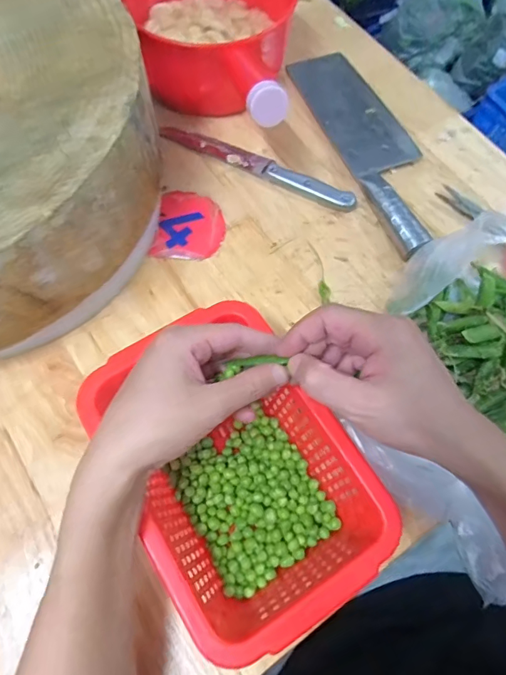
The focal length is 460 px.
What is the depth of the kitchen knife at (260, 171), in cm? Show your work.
Opposite edges: (163, 127), (356, 206)
True size parallel to the image plane ≈ 23.8 cm
Size in pixels = √((356 − 163)² + (206 − 127)²) = 209 px
Distance = focal length × true size ÷ size in pixels = 460 × 23.8 ÷ 209 = 52.4 cm
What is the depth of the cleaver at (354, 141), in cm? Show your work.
Opposite edges: (317, 57), (431, 239)
True size parallel to the image plane ≈ 25.4 cm
Size in pixels = √((431 − 317)² + (239 − 57)²) = 215 px
Distance = focal length × true size ÷ size in pixels = 460 × 25.4 ÷ 215 = 54.3 cm
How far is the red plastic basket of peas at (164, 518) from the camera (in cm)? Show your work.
Opposite edges: (156, 331), (319, 623)
True size parallel to the image plane ≈ 26.3 cm
Size in pixels = √((319 − 156)² + (623 − 331)²) = 334 px
Distance = focal length × true size ÷ size in pixels = 460 × 26.3 ÷ 334 = 36.2 cm
